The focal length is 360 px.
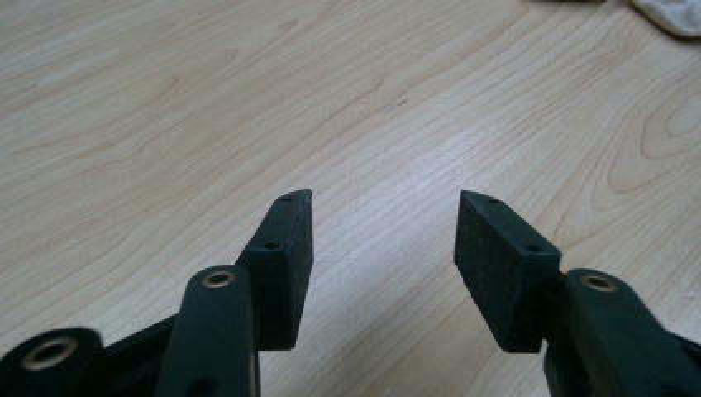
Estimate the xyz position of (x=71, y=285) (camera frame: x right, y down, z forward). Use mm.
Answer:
(-122, 38, 156)

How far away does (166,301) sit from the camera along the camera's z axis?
149mm

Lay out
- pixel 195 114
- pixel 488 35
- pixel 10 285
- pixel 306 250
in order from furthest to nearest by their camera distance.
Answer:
1. pixel 488 35
2. pixel 195 114
3. pixel 10 285
4. pixel 306 250

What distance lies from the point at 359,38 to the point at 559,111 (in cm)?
13.2

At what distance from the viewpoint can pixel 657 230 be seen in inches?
6.03

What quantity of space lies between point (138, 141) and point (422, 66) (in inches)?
6.79

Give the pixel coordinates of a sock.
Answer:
(673,15)

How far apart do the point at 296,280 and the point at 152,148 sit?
6.19 inches

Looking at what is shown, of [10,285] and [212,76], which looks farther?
[212,76]

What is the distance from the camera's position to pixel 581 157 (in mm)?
176

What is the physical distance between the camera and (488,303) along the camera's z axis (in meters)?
0.085

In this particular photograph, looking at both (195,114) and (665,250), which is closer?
(665,250)

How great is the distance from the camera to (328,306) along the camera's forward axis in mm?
144

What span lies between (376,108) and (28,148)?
0.199 m

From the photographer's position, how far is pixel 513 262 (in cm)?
7.4

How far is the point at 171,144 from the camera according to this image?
0.198 metres

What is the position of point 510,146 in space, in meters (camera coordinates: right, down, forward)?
(0.081, -0.027, 0.183)

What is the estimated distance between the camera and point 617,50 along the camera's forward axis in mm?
219
